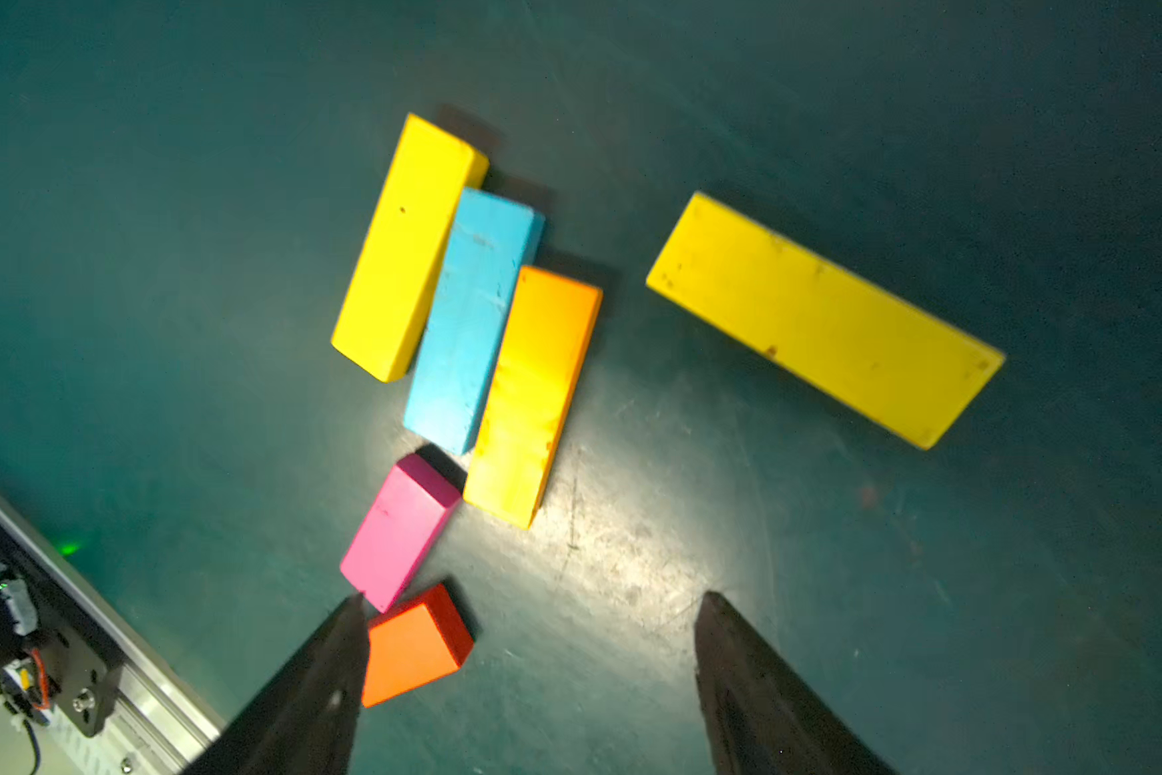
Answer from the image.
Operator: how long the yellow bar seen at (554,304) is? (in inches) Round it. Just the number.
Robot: 3
